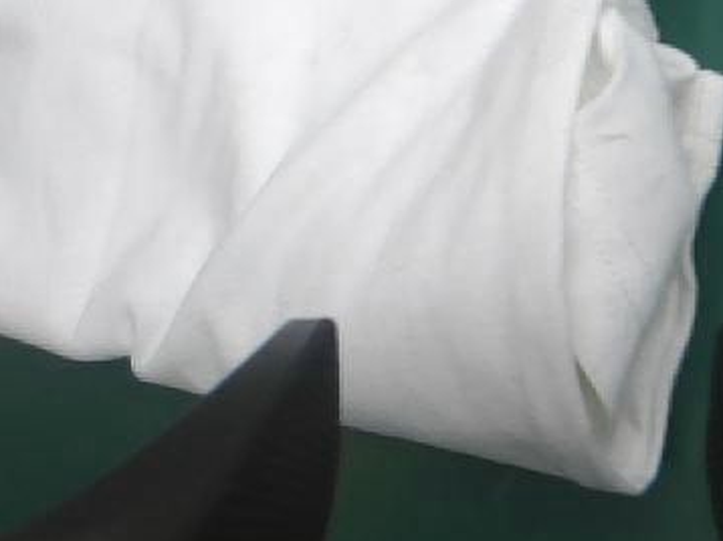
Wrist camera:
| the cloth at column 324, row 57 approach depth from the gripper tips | 15.7 centimeters. |
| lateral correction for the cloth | Left. |
